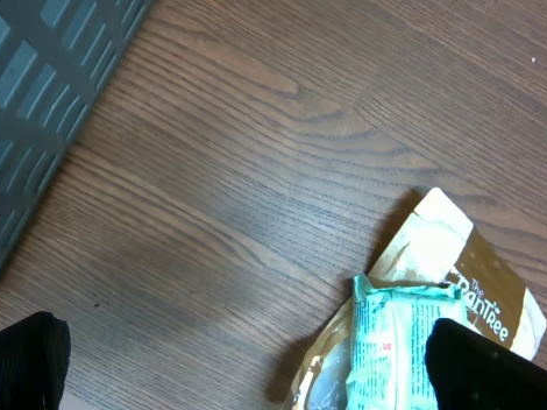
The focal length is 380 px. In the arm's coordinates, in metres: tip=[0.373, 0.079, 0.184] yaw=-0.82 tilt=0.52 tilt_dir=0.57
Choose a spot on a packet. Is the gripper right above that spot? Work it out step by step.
Packet: at (438, 253)
Going straight down, the gripper lands at: (217, 259)
Gap right in the picture ≈ 0.155 m
Gap up in the picture ≈ 0.007 m
Picture right, in the arm's axes = (cos(yaw), sin(yaw)) = (cos(-0.82), sin(-0.82)) = (0.682, -0.731)
Picture up, in the arm's axes = (-sin(yaw), cos(yaw)) = (0.731, 0.682)
Move = gap right × picture right + gap up × picture up = 0.155 × (0.682, -0.731) + 0.007 × (0.731, 0.682) = (0.111, -0.109) m
New position = tip + move = (0.373, 0.079) + (0.111, -0.109) = (0.484, -0.030) m
Distance to move = √(0.111² + (-0.109)²) = 0.156 m
Lined up (within 0.02 m)? 0.156 ≥ 0.02, so no
